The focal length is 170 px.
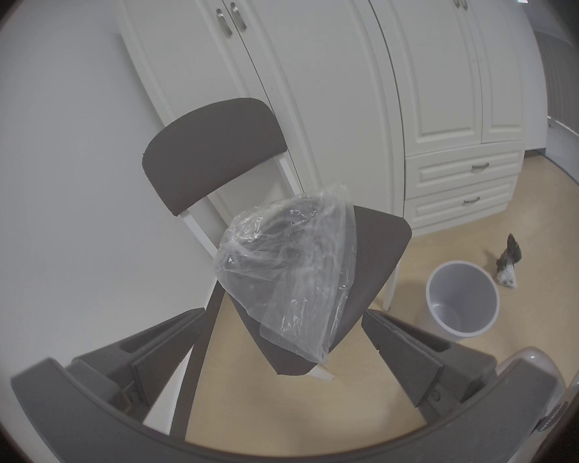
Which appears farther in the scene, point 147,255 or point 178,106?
point 147,255

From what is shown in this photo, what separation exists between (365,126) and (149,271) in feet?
3.108

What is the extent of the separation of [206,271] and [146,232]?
0.388 meters

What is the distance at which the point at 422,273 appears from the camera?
0.626 meters

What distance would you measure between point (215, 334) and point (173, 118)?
3.211 ft

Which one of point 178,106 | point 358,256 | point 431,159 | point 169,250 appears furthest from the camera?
point 169,250

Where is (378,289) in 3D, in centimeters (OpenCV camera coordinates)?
(15.0, 9.8, 26.3)

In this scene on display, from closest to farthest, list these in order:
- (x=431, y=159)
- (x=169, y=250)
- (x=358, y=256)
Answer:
1. (x=358, y=256)
2. (x=431, y=159)
3. (x=169, y=250)

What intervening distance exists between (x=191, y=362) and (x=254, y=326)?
64.8 cm

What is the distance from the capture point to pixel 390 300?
53.8cm

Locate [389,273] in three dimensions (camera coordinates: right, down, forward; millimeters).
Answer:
(180, 76, 279)

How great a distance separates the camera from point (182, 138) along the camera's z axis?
32.7 centimetres

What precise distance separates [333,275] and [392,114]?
546 mm

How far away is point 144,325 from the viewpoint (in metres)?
0.462

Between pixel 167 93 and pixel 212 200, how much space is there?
0.460 meters

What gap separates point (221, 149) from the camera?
38.8 cm

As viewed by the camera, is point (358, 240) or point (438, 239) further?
point (438, 239)

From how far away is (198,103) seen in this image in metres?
0.444

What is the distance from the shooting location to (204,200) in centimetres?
72.1

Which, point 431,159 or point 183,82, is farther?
point 431,159

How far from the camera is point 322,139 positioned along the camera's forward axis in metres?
0.517

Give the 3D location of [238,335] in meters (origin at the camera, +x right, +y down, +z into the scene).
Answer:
(-0.234, 0.492, 0.715)

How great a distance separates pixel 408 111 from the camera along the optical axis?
1.367ft
